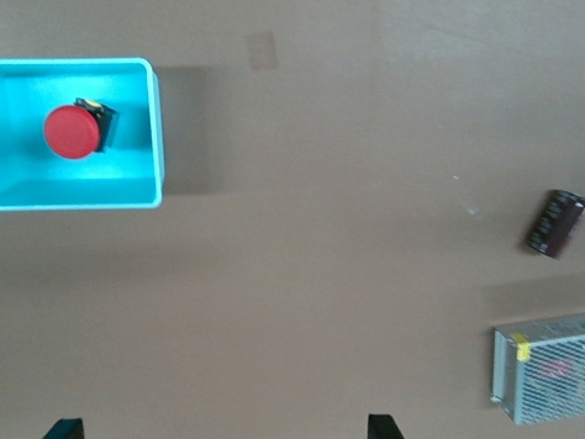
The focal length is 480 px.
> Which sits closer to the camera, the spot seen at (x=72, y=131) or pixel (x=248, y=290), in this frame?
spot seen at (x=72, y=131)
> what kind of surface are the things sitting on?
they're on a plain, smooth grey-brown surface with a few faint marks.
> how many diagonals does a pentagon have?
a pentagon has five diagonals.
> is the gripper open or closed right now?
it looks open
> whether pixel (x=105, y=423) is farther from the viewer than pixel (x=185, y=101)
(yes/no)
yes
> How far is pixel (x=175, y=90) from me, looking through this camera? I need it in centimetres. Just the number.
41
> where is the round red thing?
it's inside the bright blue bin, next to a small black object.
